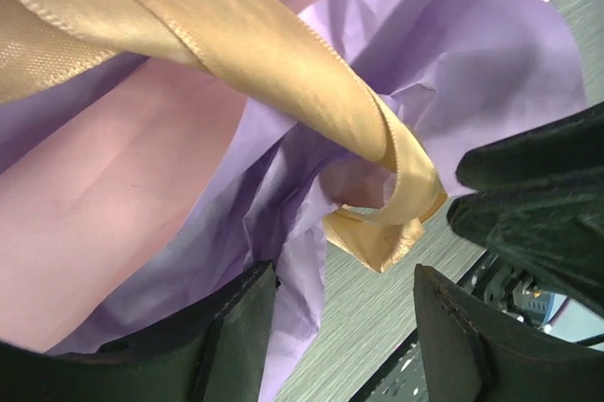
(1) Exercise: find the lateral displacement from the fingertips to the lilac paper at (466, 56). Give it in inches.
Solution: 1.9 in to the right
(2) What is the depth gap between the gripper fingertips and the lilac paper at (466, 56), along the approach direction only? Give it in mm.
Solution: 66 mm
